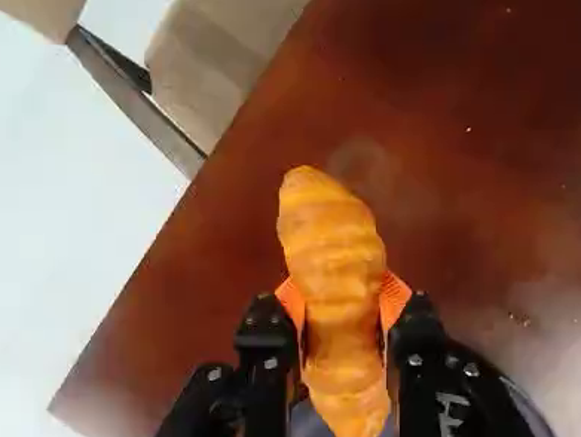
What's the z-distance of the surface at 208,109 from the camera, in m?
It's 0.568 m away.
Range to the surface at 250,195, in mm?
It's about 294 mm away.
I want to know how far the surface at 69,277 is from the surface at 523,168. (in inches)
Somewhere around 46.4 in.
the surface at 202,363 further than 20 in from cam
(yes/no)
No.
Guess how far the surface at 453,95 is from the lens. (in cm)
26.8 cm, roughly.
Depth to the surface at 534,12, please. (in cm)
Somewhere near 25.6 cm.
